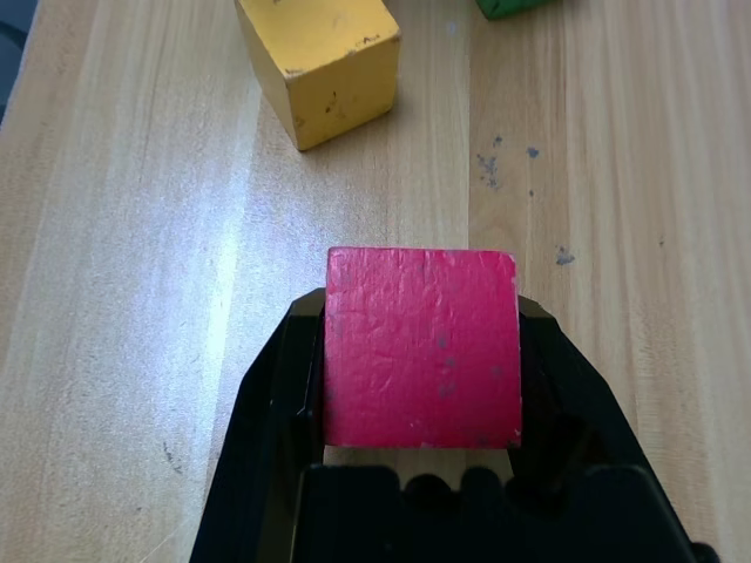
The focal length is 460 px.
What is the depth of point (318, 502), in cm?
6.0
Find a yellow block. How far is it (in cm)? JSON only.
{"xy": [324, 55], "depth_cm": 15.2}
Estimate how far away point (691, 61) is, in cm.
20.6
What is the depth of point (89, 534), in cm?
14.0
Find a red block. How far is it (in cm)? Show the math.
Position in the image: (420, 370)
Edges: (422, 250), (422, 446)
Size in pixels = 446 - 250 = 196 px
Real size ≈ 4.2 cm
Depth = focal length × real size / size in pixels = 460 × 4.2 / 196 = 9.9 cm
